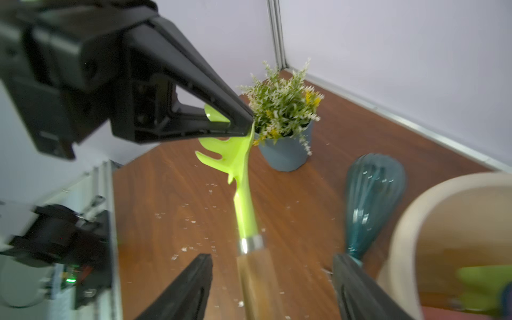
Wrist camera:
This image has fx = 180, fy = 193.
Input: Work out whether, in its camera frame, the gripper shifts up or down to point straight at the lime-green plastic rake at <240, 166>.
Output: up
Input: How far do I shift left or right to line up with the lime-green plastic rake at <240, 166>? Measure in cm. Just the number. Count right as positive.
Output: -2.4
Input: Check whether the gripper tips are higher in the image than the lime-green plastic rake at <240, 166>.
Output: no
